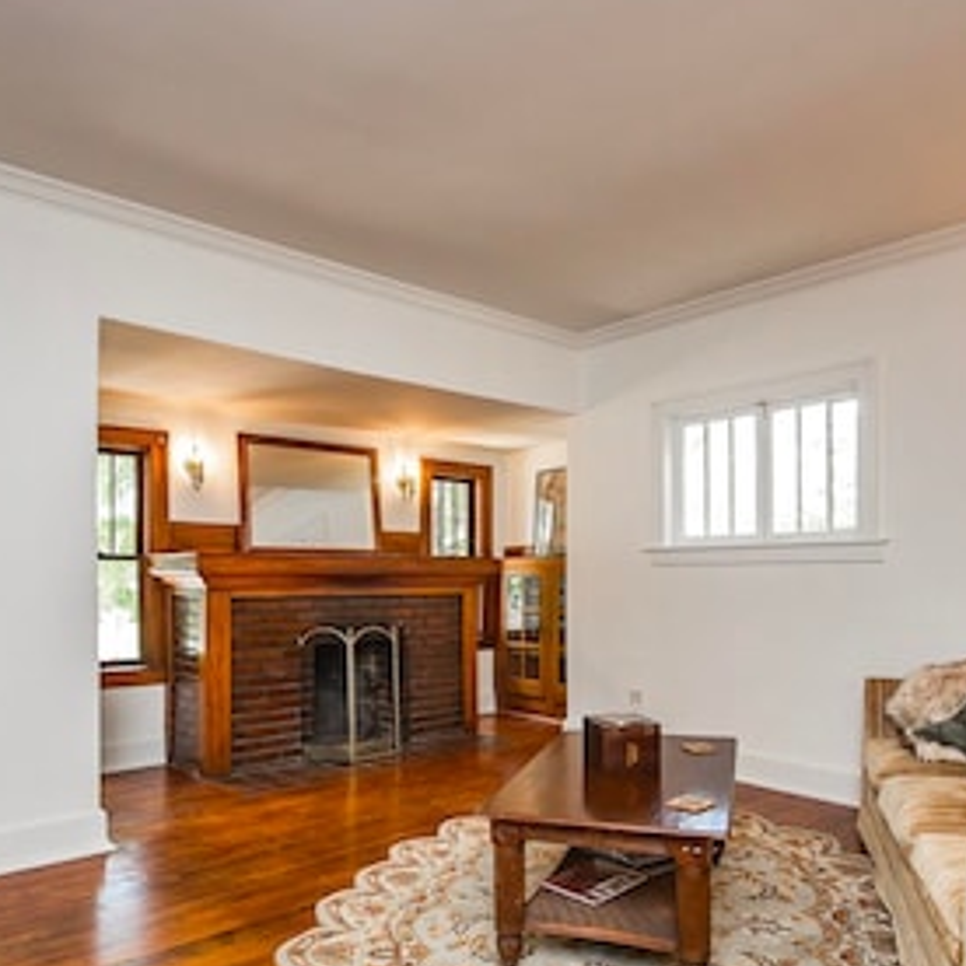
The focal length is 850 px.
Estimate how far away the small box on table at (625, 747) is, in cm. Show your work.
Endpoints: (582, 747), (659, 747)
Actual size ≈ 25.2 cm
Size in pixels = 659 - 582 = 77 px
Distance from the camera = focal length * actual size / size in pixels = 850 * 25.2 / 77 = 278.2 cm
